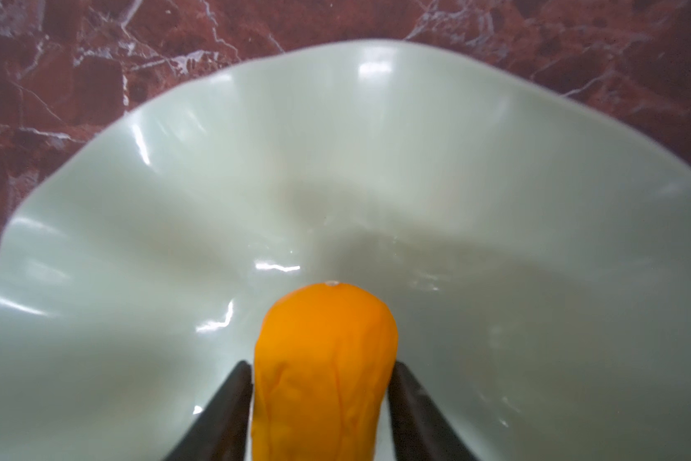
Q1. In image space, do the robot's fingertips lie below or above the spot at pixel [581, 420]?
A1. above

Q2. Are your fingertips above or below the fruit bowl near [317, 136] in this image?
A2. below

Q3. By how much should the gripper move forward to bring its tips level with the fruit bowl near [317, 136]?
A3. ~2.3 cm

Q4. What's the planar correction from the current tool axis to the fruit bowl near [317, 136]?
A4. right by 0.1 cm, up by 6.9 cm

